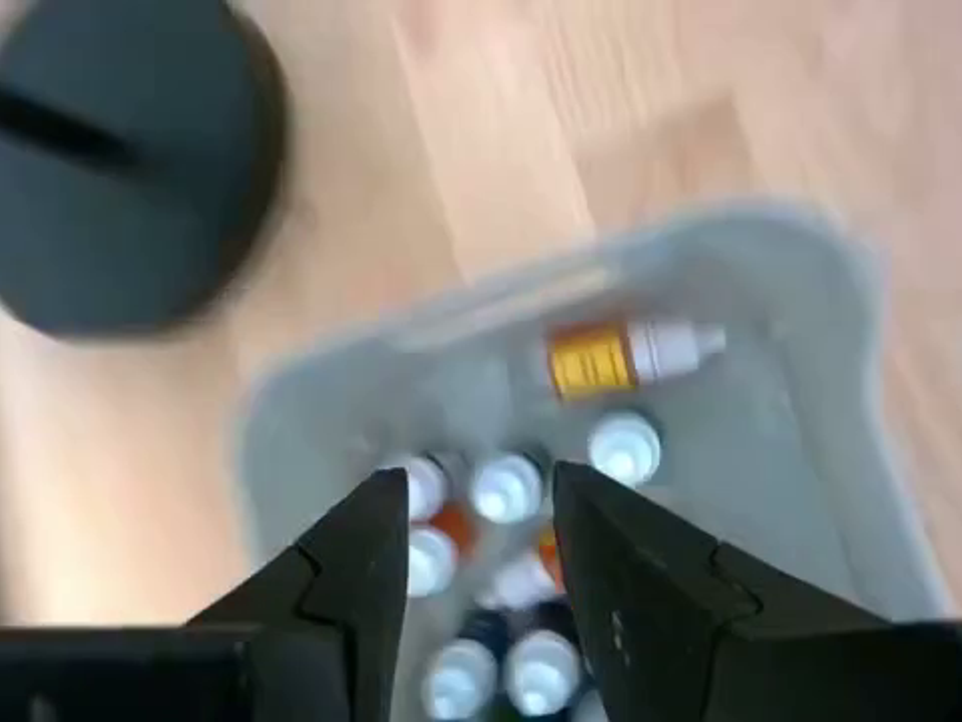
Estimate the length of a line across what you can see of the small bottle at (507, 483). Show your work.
True size ≈ 1.9 cm
Edges: (507, 456), (507, 522)
Size in pixels = 522 - 456 = 66 px
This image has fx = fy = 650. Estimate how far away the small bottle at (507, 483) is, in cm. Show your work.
Depth = focal length * true size / size in pixels = 650 * 1.9 / 66 = 18.7 cm
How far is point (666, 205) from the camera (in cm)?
18.3
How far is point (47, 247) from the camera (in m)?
0.229
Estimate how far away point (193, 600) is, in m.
0.242
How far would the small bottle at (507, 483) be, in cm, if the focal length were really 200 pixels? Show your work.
Depth = focal length * true size / size in pixels = 200 * 1.9 / 66 = 5.8 cm
